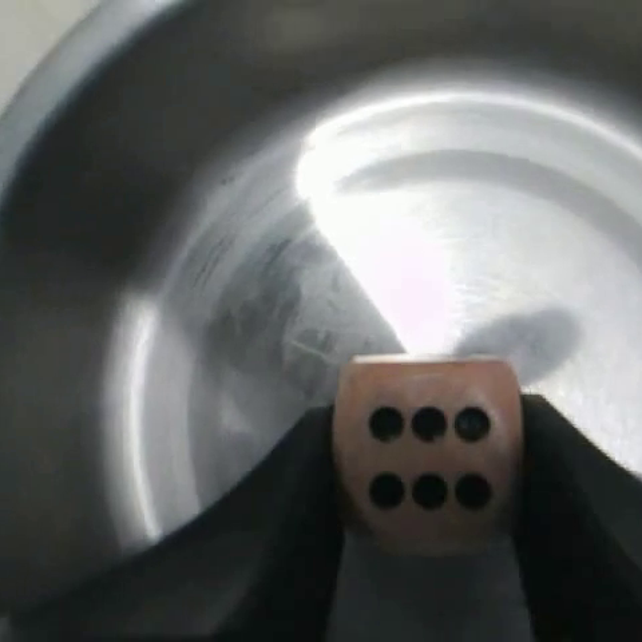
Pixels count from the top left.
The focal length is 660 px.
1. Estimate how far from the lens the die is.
Approx. 105 mm.
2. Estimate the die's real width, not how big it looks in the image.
Approx. 30 mm.
